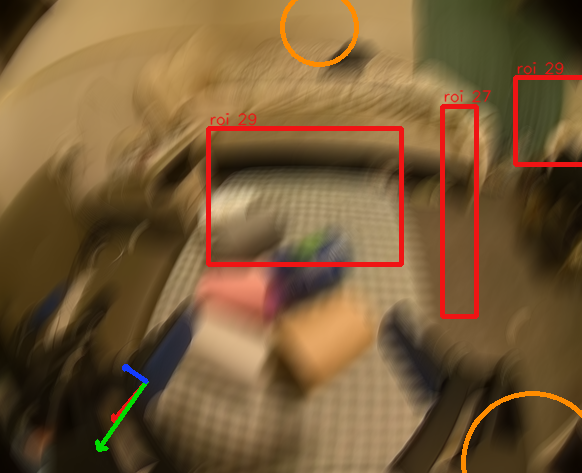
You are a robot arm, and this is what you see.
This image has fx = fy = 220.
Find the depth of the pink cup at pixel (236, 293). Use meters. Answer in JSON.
{"result_m": 0.245}
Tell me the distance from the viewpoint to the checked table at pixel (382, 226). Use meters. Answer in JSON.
{"result_m": 0.372}
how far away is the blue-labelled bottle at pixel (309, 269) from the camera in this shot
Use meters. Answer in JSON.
{"result_m": 0.256}
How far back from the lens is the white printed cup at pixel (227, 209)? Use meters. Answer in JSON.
{"result_m": 0.347}
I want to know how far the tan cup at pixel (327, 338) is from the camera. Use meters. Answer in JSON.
{"result_m": 0.182}
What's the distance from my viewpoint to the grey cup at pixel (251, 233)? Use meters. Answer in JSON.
{"result_m": 0.310}
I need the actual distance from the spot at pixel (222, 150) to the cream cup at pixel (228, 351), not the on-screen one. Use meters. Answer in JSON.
{"result_m": 1.260}
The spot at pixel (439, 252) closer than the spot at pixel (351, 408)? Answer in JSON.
{"result": false}
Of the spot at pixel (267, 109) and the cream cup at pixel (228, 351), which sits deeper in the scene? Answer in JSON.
{"result": "spot at pixel (267, 109)"}
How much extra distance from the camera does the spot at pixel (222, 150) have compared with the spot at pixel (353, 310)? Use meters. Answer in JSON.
{"result_m": 1.004}
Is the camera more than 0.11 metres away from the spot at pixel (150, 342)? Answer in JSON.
{"result": false}
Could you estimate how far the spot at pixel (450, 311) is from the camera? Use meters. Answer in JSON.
{"result_m": 0.723}
